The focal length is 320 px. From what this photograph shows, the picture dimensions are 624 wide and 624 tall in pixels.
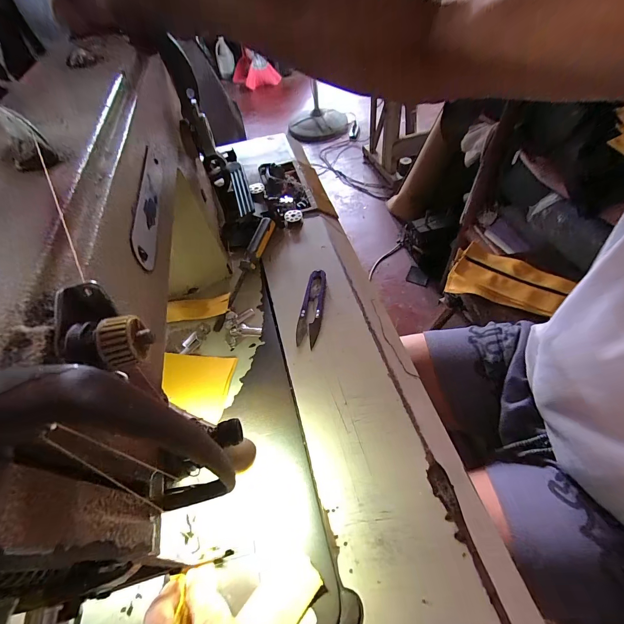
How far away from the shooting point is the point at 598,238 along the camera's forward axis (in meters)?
0.643

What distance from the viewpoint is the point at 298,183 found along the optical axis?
0.498m

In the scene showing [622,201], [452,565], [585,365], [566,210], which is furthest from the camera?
[566,210]

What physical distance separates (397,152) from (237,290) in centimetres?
172.2

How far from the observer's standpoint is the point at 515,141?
783mm

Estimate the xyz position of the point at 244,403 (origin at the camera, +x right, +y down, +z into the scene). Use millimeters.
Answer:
(-63, 85, 295)

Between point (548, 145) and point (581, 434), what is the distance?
76.3 cm

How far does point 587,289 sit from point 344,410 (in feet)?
0.767

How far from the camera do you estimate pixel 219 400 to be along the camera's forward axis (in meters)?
0.298

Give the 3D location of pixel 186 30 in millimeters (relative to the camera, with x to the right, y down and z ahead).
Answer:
(-142, -318, 358)

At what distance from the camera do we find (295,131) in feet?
7.539

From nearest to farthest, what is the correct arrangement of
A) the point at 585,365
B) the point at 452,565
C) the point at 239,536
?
the point at 452,565
the point at 239,536
the point at 585,365

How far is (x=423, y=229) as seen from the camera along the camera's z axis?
1334 millimetres

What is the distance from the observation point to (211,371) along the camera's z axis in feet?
1.033

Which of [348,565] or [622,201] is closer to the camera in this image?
[348,565]

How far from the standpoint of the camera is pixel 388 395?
0.285 m

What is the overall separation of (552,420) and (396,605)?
10.93 inches

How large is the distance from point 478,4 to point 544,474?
477 mm

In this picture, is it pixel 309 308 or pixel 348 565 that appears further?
pixel 309 308

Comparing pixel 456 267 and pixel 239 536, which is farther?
pixel 456 267

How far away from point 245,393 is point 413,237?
4.081ft

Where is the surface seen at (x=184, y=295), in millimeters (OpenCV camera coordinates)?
(-154, -21, 383)

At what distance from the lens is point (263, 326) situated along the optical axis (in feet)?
1.135
